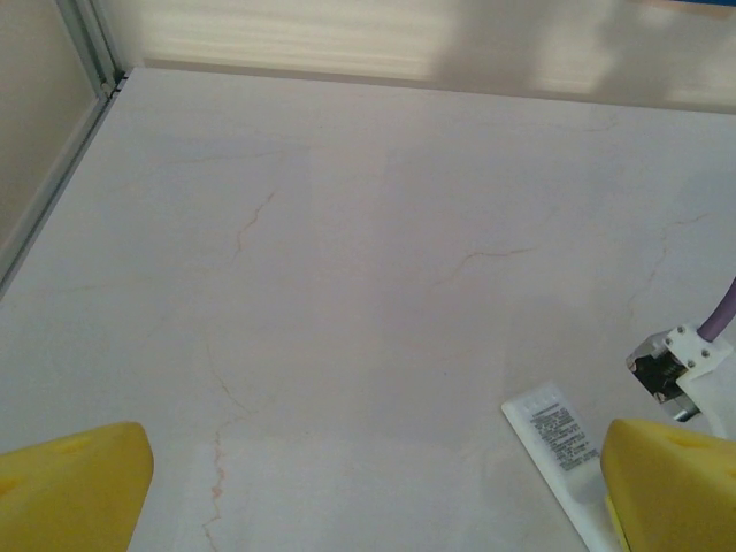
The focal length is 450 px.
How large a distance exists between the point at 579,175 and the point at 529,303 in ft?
0.68

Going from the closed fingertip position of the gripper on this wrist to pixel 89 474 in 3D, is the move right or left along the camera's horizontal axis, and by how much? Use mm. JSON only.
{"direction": "left", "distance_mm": 49}

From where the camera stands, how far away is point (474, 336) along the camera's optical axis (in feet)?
1.25

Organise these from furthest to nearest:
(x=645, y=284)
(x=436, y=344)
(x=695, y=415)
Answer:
(x=645, y=284)
(x=436, y=344)
(x=695, y=415)

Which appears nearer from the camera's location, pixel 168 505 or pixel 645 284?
pixel 168 505

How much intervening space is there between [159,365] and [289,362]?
98 millimetres

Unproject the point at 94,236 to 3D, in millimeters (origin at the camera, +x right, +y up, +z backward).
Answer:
(-250, 36, -409)

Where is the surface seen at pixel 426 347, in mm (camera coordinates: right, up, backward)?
(47, -59, -370)

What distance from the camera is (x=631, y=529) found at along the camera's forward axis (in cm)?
8.5

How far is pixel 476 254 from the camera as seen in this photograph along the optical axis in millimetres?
434

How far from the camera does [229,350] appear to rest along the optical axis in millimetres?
355

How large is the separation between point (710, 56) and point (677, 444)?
0.75 metres

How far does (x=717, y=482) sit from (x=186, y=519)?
0.988 feet

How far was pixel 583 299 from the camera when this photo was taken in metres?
0.41

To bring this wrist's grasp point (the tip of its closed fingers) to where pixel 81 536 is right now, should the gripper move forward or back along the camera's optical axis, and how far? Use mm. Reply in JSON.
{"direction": "back", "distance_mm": 20}

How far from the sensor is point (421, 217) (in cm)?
45.7

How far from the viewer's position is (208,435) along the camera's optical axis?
0.32 metres

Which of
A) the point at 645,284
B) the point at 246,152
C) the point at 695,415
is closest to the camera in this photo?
the point at 695,415

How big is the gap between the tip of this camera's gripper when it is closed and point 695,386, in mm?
202

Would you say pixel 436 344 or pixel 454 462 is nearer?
pixel 454 462

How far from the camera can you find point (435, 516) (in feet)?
0.97

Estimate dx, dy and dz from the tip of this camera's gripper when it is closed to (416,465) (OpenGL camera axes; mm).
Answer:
(32, -98, -222)

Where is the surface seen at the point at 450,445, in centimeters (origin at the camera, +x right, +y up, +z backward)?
(5.9, -12.3, -32.5)

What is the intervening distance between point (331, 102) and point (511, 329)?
359 millimetres

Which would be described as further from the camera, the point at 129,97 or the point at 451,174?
the point at 129,97

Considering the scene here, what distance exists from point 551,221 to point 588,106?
250 mm

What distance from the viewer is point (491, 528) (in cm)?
29.5
